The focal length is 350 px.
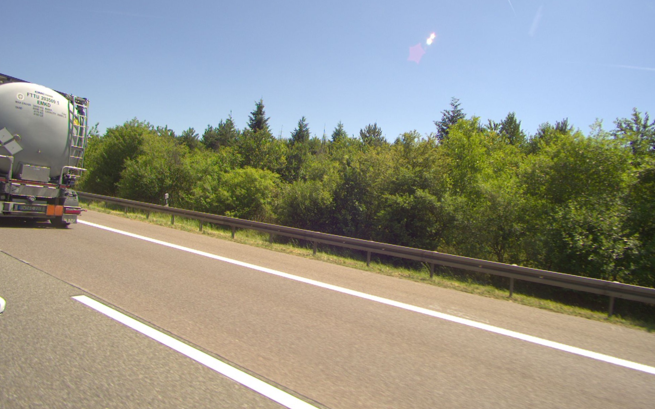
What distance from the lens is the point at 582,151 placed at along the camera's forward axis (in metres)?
11.3

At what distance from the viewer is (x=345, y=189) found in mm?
16559

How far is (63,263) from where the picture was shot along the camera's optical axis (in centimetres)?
645

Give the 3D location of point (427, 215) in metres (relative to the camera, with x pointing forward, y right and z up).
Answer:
(13.69, 3.93, -0.43)

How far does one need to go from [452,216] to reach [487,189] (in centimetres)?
143

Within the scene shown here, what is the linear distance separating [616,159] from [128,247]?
1456cm

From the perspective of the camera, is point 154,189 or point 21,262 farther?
point 154,189

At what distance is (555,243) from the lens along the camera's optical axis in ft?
33.5

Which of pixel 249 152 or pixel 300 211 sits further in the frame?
pixel 249 152

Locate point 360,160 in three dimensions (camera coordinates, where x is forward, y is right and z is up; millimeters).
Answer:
(16028, 1524, 1948)

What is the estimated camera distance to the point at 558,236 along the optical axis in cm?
1025

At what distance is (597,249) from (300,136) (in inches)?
1979

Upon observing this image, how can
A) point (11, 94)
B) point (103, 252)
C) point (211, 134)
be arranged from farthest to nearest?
point (211, 134)
point (11, 94)
point (103, 252)

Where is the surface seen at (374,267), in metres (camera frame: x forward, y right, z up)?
(10.85, 1.46, -1.88)

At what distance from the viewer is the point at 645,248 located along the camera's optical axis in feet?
31.3

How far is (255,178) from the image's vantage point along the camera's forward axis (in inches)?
728

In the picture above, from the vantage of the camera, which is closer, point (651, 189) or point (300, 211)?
point (651, 189)

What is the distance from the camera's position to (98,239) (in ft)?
31.8

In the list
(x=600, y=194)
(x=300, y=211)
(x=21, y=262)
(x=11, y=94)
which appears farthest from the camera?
(x=300, y=211)

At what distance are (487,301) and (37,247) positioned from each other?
32.2ft

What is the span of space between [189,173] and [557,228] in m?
20.0

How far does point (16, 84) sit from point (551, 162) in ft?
50.4

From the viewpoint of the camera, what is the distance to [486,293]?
8.72 metres
